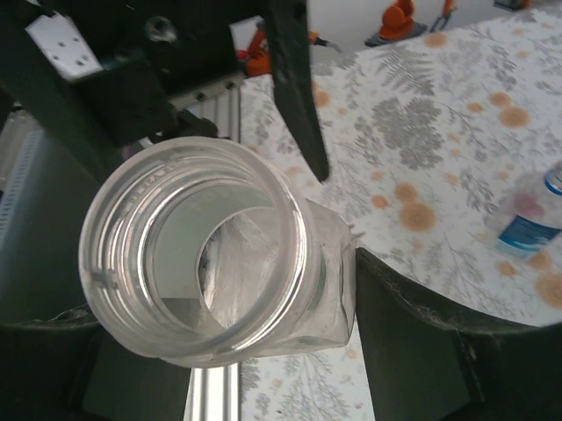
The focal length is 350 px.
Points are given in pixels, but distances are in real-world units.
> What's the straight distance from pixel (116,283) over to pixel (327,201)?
around 458 millimeters
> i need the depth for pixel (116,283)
around 72 millimeters
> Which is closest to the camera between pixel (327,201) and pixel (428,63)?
pixel (327,201)
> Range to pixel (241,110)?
around 657 millimeters
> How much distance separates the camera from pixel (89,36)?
around 166 millimeters
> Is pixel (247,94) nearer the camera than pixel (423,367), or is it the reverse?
pixel (423,367)
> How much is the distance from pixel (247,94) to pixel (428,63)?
around 336 millimeters
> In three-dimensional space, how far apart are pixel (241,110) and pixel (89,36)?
around 502 millimeters
